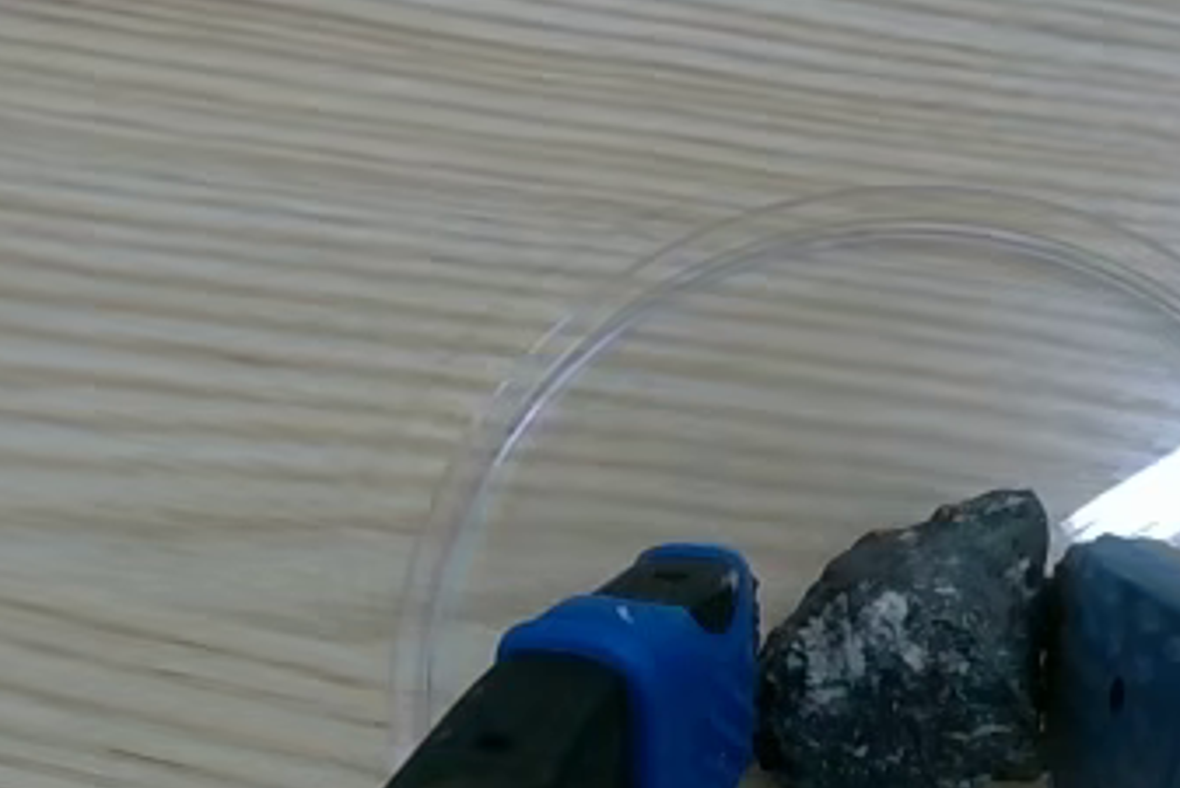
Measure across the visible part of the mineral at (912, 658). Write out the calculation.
Actual size ≈ 2.7 cm
Edge pixels: (764, 654), (1037, 663)
Apparent size = √((1037 − 764)² + (663 − 654)²) = 273 px
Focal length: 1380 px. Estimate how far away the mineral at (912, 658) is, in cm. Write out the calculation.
Depth = focal length × actual size / apparent size = 1380 × 2.7 / 273 = 13.6 cm
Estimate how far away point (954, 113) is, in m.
0.143
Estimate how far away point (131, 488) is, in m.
0.138
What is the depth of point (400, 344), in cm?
14.0
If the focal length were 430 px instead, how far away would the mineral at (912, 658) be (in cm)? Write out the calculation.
Depth = focal length × actual size / apparent size = 430 × 2.7 / 273 = 4.3 cm
